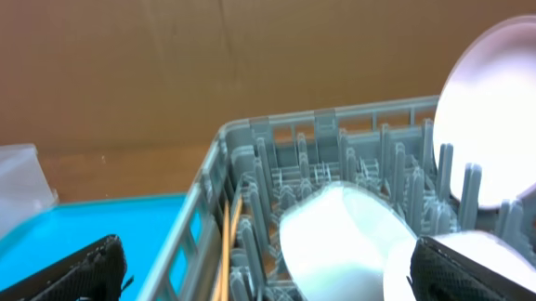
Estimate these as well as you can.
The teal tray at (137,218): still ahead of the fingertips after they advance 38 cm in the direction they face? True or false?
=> false
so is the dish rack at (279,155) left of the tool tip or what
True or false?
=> false
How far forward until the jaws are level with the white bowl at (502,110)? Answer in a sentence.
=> Projected onto the approach axis, the distance from the fingertips to the white bowl at (502,110) comes to 22.4 cm.
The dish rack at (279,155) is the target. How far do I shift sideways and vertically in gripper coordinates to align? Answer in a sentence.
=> Aligning the claw with the dish rack at (279,155) in the tool frame takes 1.6 cm to the right and 13.8 cm down.
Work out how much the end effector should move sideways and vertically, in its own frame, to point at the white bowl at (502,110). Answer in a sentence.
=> To center the white bowl at (502,110) on the tool axis, the gripper moves 24.1 cm to the right and 2.7 cm down.
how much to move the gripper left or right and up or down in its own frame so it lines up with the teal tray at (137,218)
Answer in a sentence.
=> In the gripper frame, pointing the fingers straight at the teal tray at (137,218) calls for a shift of 18.8 cm to the left and 21.0 cm down.
